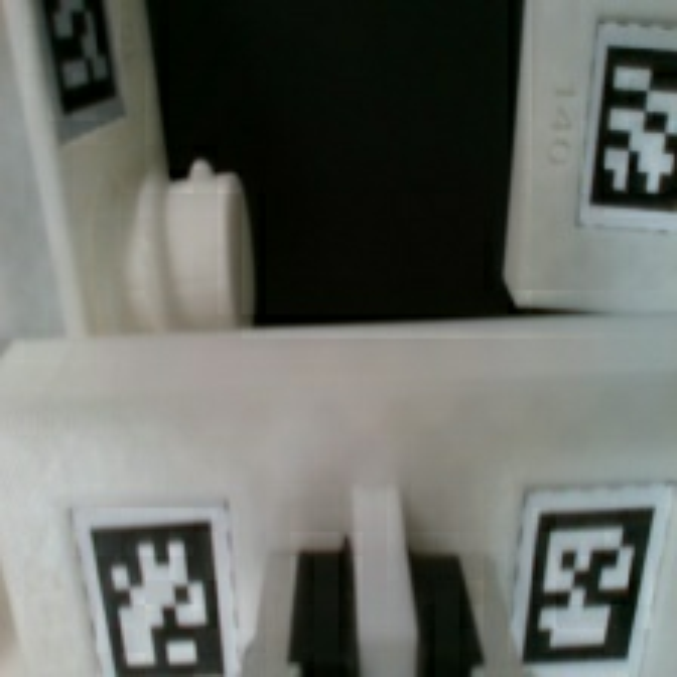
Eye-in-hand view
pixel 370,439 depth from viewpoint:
7.0 cm.
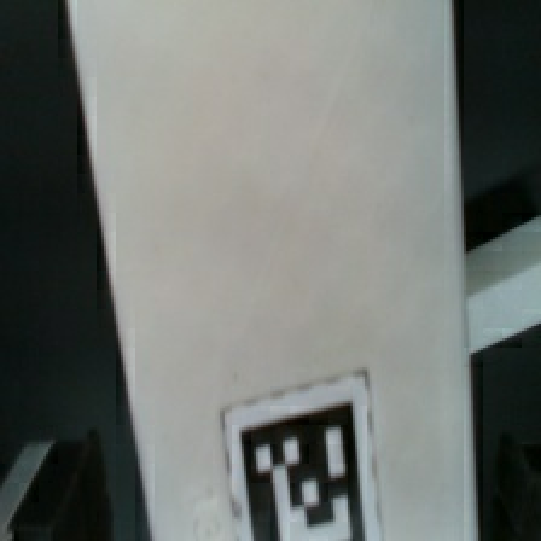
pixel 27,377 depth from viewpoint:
28.8 cm.
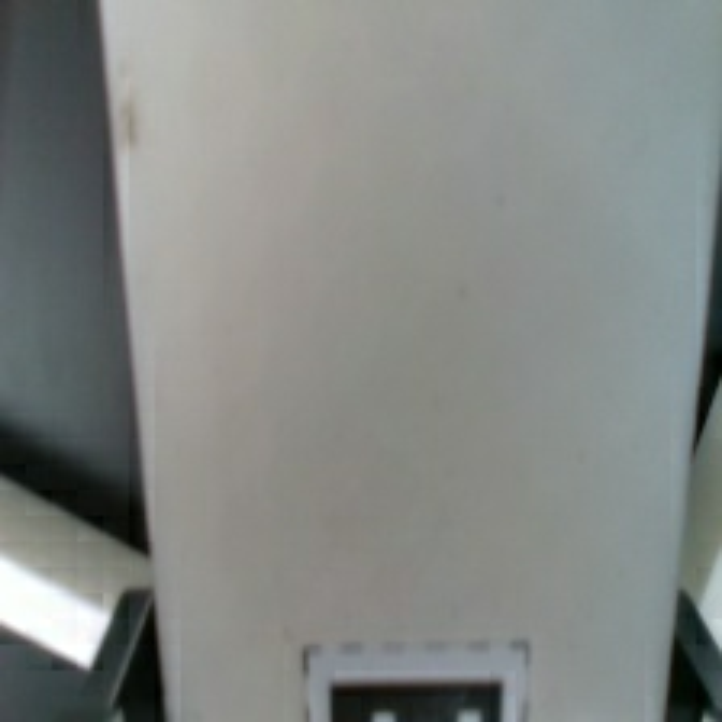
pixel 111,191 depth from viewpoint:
22.0 cm.
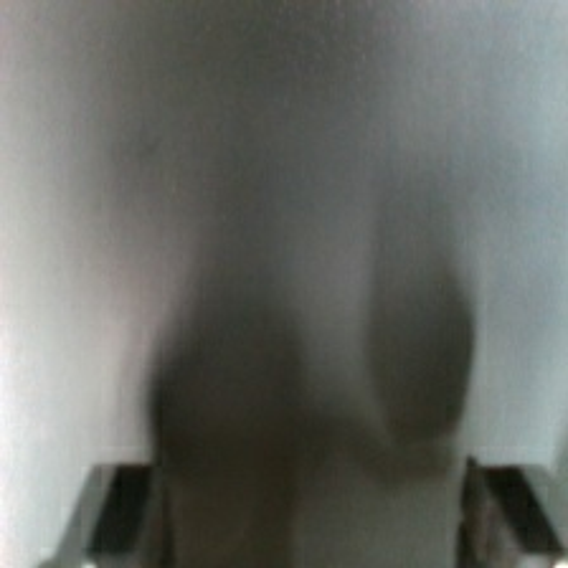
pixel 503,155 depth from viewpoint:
8.0 cm.
